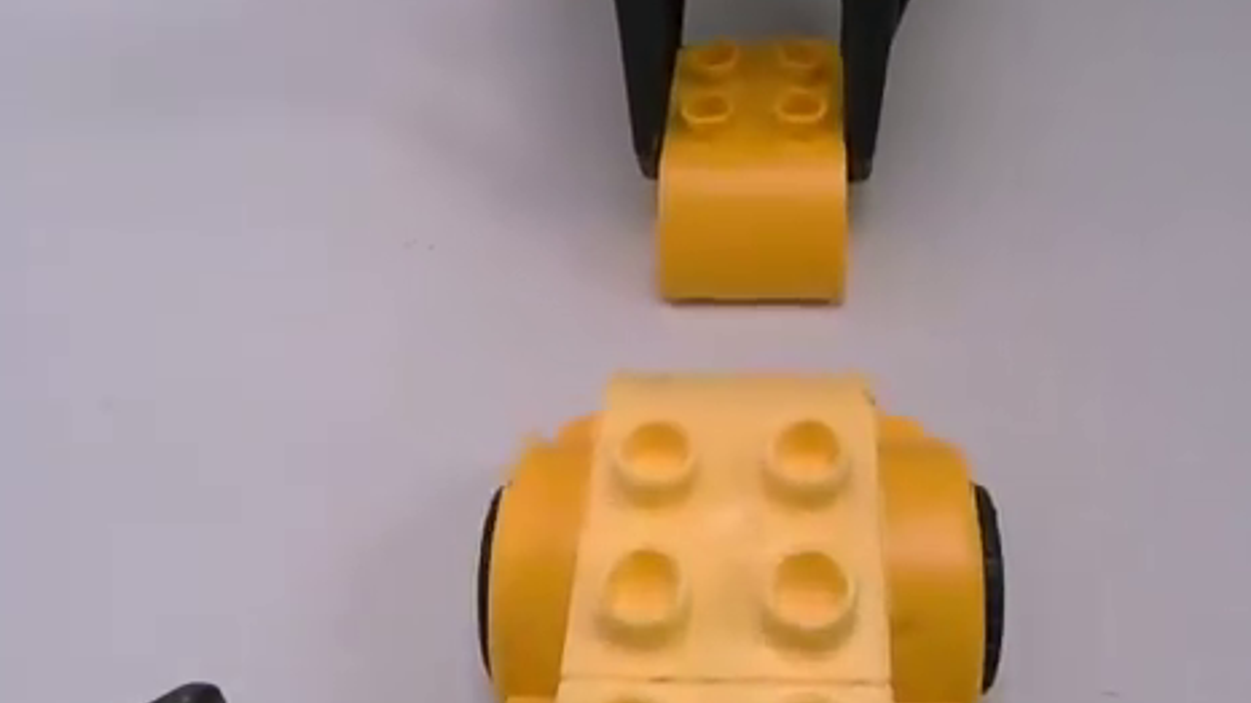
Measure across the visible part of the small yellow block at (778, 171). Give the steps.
Physical size: about 3.0 cm
Endpoints: (661, 171), (844, 171)
Size in the image = 844 - 661 = 183 px
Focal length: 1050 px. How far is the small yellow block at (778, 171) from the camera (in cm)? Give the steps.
Depth = focal length * physical size / size in the image = 1050 * 3.0 / 183 = 17.2 cm
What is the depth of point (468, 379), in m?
0.176
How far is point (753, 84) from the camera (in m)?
0.189
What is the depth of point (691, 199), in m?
0.175
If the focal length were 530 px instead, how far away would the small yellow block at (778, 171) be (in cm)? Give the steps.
Depth = focal length * physical size / size in the image = 530 * 3.0 / 183 = 8.7 cm
